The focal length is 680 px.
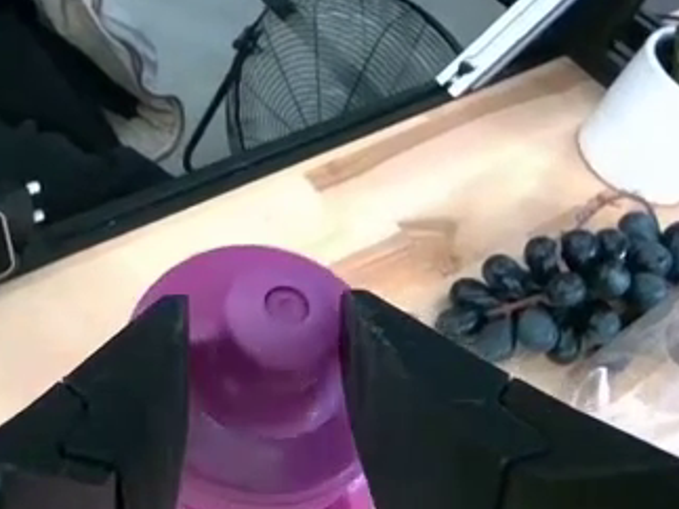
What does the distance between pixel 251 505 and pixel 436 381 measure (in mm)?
51

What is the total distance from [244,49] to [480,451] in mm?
1237

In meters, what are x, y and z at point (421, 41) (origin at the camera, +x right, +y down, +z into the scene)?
(0.111, -0.299, 0.977)

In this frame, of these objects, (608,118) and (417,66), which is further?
(417,66)

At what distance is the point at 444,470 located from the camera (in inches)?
2.90

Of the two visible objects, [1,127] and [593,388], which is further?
[1,127]

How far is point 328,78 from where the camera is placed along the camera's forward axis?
111.3cm

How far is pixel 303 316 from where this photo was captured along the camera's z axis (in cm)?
10.9

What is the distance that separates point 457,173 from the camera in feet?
1.364

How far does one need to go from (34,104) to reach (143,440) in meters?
0.577

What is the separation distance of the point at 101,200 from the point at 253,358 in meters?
0.352

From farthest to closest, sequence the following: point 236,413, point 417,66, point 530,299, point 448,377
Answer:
point 417,66 > point 530,299 > point 236,413 > point 448,377

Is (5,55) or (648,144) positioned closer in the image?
(648,144)

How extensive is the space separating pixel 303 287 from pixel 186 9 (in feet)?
6.161

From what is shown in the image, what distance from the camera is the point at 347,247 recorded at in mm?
362

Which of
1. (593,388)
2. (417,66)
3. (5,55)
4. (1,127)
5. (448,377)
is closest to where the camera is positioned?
(448,377)

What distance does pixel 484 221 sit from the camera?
0.399 metres

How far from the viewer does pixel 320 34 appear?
3.628 feet

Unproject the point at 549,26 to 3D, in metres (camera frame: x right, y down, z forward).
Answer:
(0.141, -0.156, 0.490)

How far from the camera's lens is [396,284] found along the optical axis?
0.356 meters

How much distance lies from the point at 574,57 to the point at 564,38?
17mm

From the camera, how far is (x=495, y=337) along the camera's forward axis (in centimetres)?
33.7

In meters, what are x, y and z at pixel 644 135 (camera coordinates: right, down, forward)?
(0.167, -0.067, 0.413)
